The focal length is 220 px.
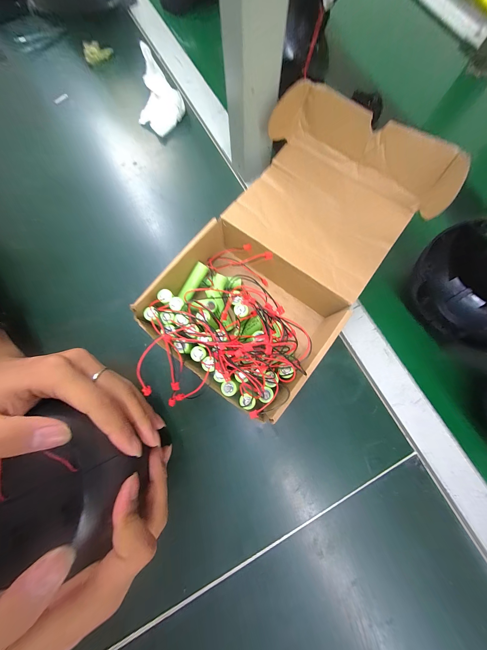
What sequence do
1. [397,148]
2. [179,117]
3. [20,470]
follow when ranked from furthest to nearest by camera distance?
[179,117]
[397,148]
[20,470]

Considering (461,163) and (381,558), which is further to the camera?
(381,558)

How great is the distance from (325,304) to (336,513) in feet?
0.705

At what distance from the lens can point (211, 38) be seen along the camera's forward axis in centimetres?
41.0

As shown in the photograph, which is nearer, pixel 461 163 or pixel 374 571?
pixel 461 163

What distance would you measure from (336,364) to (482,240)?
0.618 ft

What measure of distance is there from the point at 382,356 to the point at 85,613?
31.1cm

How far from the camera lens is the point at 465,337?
21.4cm

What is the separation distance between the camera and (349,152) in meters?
0.229

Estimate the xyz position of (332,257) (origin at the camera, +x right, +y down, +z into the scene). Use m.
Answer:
(0.091, -0.069, 0.221)

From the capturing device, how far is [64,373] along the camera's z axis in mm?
159

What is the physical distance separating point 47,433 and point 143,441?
0.067 m

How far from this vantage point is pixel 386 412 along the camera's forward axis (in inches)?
9.36

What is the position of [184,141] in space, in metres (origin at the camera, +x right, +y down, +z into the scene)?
(-0.084, -0.261, 0.310)

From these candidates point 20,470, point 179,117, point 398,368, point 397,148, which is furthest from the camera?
point 179,117

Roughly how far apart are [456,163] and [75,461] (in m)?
0.401

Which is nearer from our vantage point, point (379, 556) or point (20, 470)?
point (20, 470)

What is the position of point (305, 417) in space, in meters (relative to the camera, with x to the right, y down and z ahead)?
(0.070, 0.105, 0.247)

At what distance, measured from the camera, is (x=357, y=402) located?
24.2 centimetres

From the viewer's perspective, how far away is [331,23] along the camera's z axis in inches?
13.80

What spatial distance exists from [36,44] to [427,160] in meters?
0.616

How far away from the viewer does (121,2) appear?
361 millimetres

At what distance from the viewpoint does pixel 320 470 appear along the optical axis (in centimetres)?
23.1
